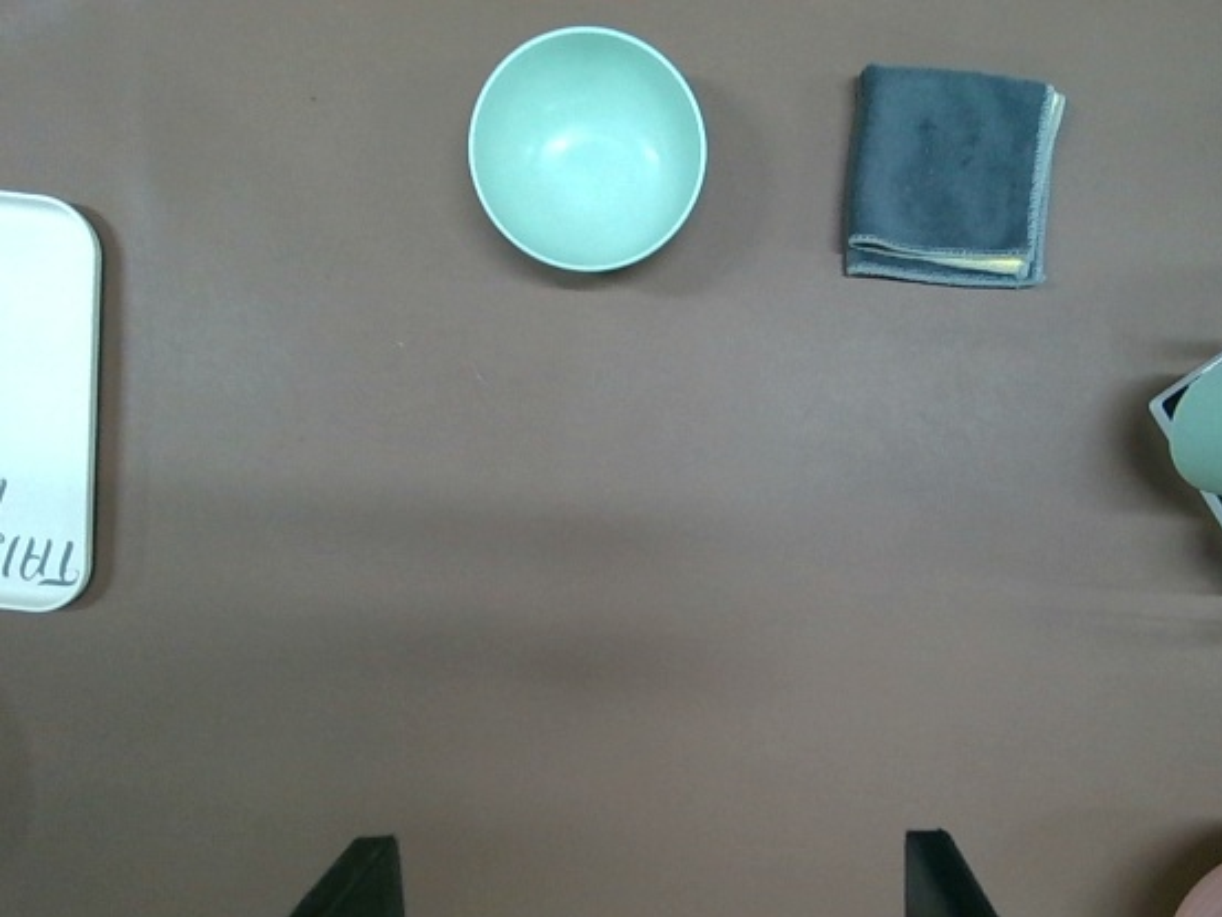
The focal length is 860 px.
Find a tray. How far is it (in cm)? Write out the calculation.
Pixel: (51, 255)
Edges: (50, 199), (50, 608)
Apparent size = 608 − 199 = 409 px
Actual size ≈ 26.4 cm
Distance = focal length × actual size / apparent size = 860 × 26.4 / 409 = 55.5 cm
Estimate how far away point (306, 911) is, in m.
0.121
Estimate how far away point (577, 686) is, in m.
0.568
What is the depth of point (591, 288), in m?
0.542
